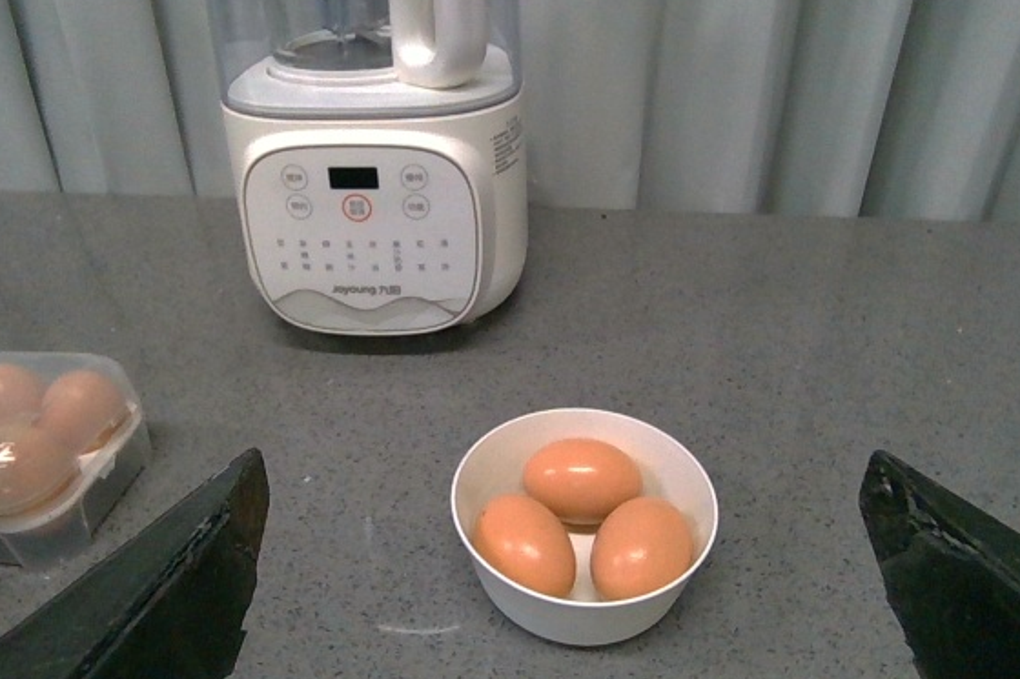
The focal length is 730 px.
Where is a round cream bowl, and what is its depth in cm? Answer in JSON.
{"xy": [581, 619], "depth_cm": 29.0}
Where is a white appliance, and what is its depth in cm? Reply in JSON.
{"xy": [419, 182], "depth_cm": 43.2}
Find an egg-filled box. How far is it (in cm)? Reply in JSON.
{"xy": [30, 441], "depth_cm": 34.4}
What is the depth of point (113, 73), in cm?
68.2
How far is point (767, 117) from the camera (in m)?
0.682
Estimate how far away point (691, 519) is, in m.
0.329
